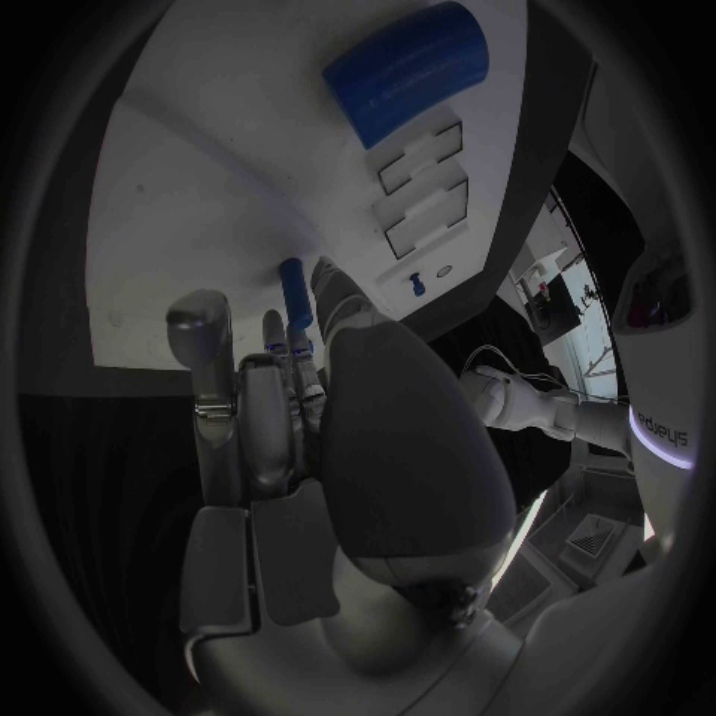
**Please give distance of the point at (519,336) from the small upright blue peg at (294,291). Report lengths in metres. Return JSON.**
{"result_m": 1.64}

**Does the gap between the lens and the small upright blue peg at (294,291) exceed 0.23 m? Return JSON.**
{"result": false}

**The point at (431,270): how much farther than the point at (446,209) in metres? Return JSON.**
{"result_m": 0.10}

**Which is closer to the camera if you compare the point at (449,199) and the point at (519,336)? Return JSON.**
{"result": "point at (449,199)"}

